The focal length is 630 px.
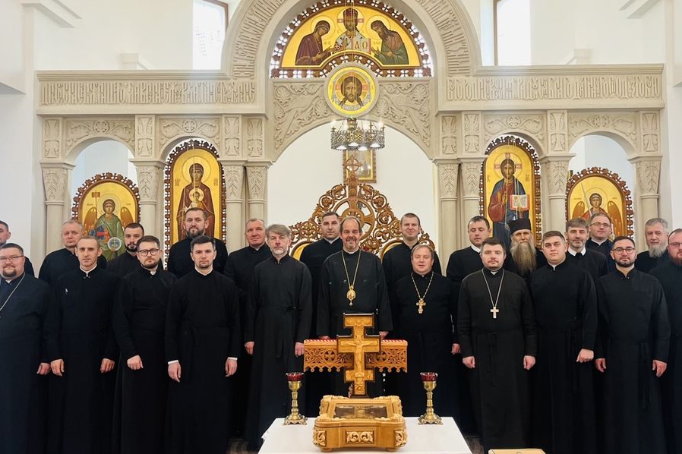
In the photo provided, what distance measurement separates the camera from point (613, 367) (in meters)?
4.71

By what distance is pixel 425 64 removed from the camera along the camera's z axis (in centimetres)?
721

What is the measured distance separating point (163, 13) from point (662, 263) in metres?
8.97

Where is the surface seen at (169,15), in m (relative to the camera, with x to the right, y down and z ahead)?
(-2.92, -3.62, 10.96)

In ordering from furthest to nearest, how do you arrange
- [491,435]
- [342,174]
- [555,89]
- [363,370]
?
1. [342,174]
2. [555,89]
3. [491,435]
4. [363,370]

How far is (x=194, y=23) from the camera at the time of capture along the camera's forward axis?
12.0 metres

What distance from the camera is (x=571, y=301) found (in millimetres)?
4815

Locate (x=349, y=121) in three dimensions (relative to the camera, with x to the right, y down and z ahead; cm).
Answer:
(10, -119, 709)

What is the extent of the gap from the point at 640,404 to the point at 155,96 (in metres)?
5.64

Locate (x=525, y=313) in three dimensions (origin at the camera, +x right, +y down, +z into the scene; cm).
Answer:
(142, 66, 478)

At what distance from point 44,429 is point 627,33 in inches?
308

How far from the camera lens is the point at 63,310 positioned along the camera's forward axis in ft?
16.5

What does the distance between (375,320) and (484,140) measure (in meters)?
2.88

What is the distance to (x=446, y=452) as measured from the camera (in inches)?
102

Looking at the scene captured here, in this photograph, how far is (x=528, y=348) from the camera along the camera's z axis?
4757 millimetres

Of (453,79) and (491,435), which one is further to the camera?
(453,79)

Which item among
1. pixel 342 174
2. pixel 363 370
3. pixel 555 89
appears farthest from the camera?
pixel 342 174

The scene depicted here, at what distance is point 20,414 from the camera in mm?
4838

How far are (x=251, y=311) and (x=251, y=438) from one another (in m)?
1.05

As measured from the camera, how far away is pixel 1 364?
4845mm

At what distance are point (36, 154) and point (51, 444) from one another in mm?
3402

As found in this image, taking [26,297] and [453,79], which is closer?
[26,297]

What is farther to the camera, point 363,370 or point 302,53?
point 302,53
